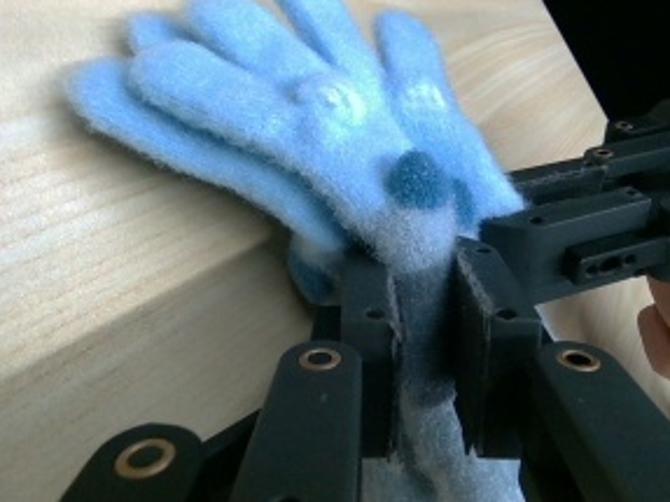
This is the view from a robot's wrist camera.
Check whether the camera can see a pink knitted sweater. no
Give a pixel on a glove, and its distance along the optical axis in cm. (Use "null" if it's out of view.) (323, 143), 8.5 cm
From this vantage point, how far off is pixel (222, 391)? 10.0 cm
